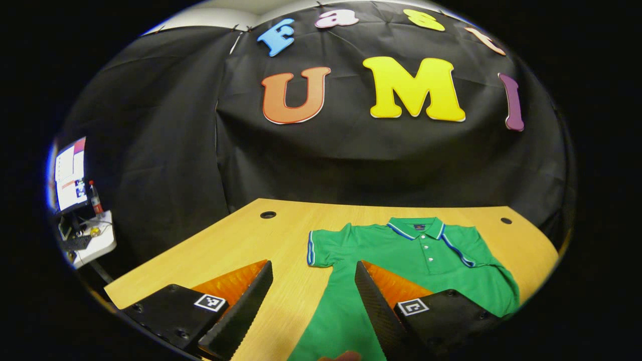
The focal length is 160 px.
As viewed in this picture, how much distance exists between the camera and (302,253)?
0.316 metres

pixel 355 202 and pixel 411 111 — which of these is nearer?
pixel 411 111

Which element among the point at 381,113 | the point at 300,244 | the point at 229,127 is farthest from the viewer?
the point at 229,127

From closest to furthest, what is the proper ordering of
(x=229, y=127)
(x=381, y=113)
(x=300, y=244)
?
(x=300, y=244) → (x=381, y=113) → (x=229, y=127)

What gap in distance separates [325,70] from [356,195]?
58.0cm

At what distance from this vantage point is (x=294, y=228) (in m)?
0.428

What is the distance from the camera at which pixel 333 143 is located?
0.567 meters

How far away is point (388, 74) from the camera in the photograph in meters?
0.415

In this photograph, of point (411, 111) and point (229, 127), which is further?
point (229, 127)

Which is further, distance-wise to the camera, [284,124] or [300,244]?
[284,124]

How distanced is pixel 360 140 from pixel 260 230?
469 mm

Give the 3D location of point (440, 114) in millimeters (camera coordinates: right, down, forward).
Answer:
(425, -271, 402)

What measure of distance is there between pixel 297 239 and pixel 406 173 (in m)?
0.450

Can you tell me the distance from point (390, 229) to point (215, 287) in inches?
15.50

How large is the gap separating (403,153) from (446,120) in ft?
0.761

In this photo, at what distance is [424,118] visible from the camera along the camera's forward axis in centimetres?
43.7

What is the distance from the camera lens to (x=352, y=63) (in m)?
0.449

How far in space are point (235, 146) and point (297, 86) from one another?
0.431 metres

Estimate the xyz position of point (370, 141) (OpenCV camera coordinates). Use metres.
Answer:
(0.178, -0.161, 0.529)

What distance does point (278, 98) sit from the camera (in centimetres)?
57.1

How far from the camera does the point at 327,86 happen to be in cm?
50.9

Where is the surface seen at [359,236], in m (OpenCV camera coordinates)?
(0.093, 0.146, 0.350)

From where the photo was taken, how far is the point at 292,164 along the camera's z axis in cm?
65.5
